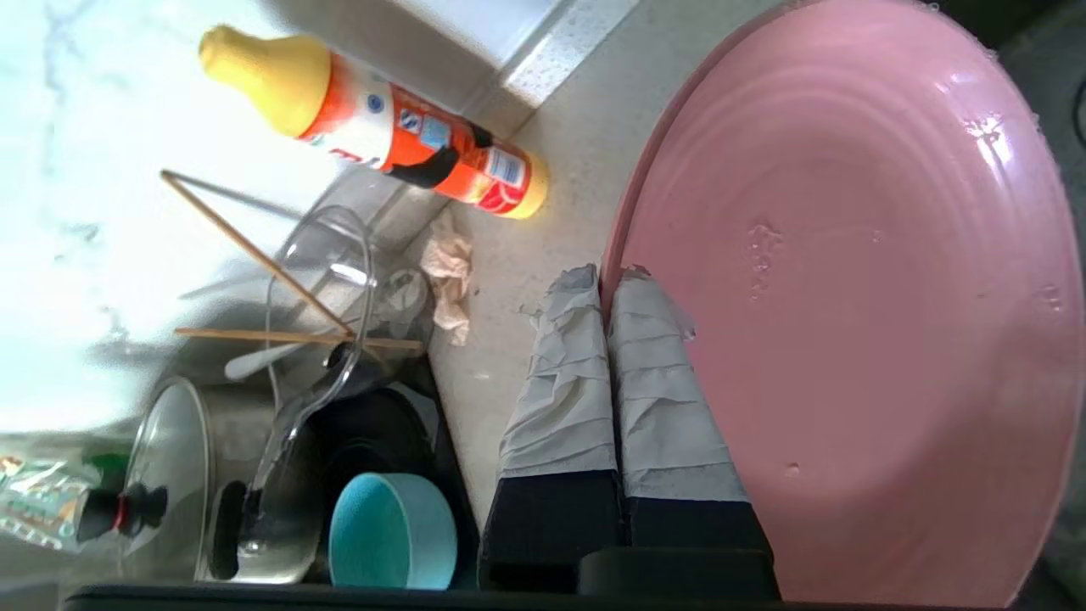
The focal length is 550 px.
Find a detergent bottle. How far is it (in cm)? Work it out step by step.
Location: (382, 128)
Edge pixels: (202, 36), (536, 211)
Span in pixels = sqrt((536 - 202)^2 + (211 - 36)^2) = 377 px
True span: about 24.3 cm
Depth = focal length * true span / span in pixels = 550 * 24.3 / 377 = 35.5 cm
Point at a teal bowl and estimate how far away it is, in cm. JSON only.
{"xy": [391, 529], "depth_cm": 47.1}
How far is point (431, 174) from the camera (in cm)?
37.4
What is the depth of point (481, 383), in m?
0.461
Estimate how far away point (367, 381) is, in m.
0.519
